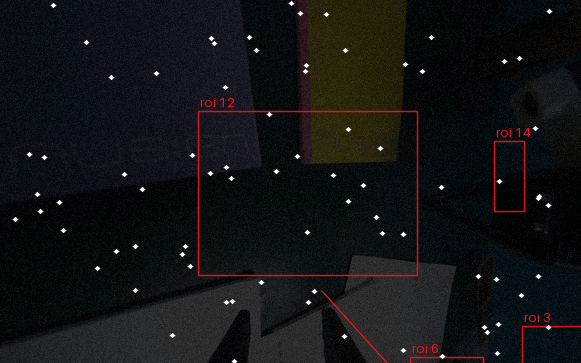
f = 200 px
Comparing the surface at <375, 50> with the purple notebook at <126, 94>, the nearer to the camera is the purple notebook at <126, 94>.
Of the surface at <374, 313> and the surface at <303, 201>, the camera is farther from the surface at <374, 313>.
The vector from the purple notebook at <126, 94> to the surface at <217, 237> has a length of 4 inches.
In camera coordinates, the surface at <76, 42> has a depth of 4 inches.
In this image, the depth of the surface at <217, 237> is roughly 6 inches.
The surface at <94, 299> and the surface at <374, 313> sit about 11 inches from each other.
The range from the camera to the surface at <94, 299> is 5 inches.
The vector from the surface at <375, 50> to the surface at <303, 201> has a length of 7 inches.
